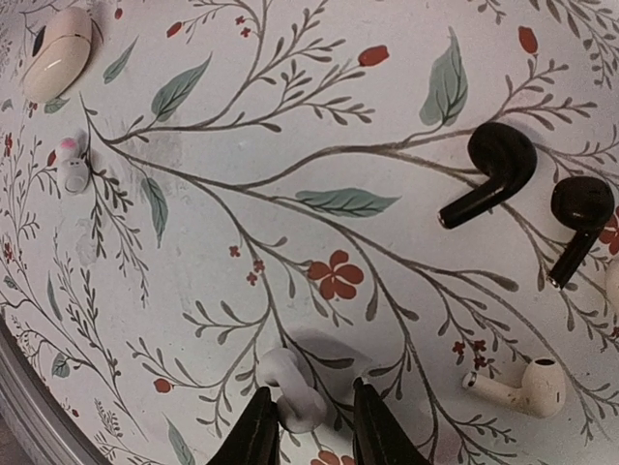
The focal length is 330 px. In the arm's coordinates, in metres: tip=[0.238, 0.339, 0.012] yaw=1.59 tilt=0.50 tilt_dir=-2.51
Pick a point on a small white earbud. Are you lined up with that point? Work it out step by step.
Small white earbud: pixel (302, 407)
Going straight down, the gripper lands at: (315, 399)
Error right in the image ≈ -0.001 m
Error up in the image ≈ 0.003 m
Image right, in the arm's axes = (cos(yaw), sin(yaw)) = (cos(1.59), sin(1.59)) = (-0.019, 1.000)
Image up, in the arm's axes = (-sin(yaw), cos(yaw)) = (-1.000, -0.019)
Move = error right · image right + error up · image up = -0.001 · (-0.019, 1.000) + 0.003 · (-1.000, -0.019) = (-0.003, -0.001) m
New position = tip + move = (0.238, 0.339) + (-0.003, -0.001) = (0.235, 0.338) m
Distance to move = √((-0.003)² + (-0.001)²) = 0.003 m
Lined up (within 0.02 m)? 0.003 < 0.02, so yes
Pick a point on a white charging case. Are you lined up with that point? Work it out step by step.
White charging case: pixel (61, 48)
Going straight down, the gripper lands at: (315, 399)
Error right in the image ≈ -0.118 m
Error up in the image ≈ 0.140 m
Image right, in the arm's axes = (cos(yaw), sin(yaw)) = (cos(1.59), sin(1.59)) = (-0.019, 1.000)
Image up, in the arm's axes = (-sin(yaw), cos(yaw)) = (-1.000, -0.019)
Move = error right · image right + error up · image up = -0.118 · (-0.019, 1.000) + 0.140 · (-1.000, -0.019) = (-0.138, -0.121) m
New position = tip + move = (0.238, 0.339) + (-0.138, -0.121) = (0.100, 0.218) m
Distance to move = √((-0.138)² + (-0.121)²) = 0.184 m
Lined up (within 0.02 m)? 0.184 ≥ 0.02, so no
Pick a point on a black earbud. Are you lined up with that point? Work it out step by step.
Black earbud: pixel (501, 152)
Going straight down, the gripper lands at: (315, 399)
Error right in the image ≈ 0.050 m
Error up in the image ≈ 0.071 m
Image right, in the arm's axes = (cos(yaw), sin(yaw)) = (cos(1.59), sin(1.59)) = (-0.019, 1.000)
Image up, in the arm's axes = (-sin(yaw), cos(yaw)) = (-1.000, -0.019)
Move = error right · image right + error up · image up = 0.050 · (-0.019, 1.000) + 0.071 · (-1.000, -0.019) = (-0.072, 0.049) m
New position = tip + move = (0.238, 0.339) + (-0.072, 0.049) = (0.166, 0.388) m
Distance to move = √((-0.072)² + 0.049²) = 0.087 m
Lined up (within 0.02 m)? 0.087 ≥ 0.02, so no
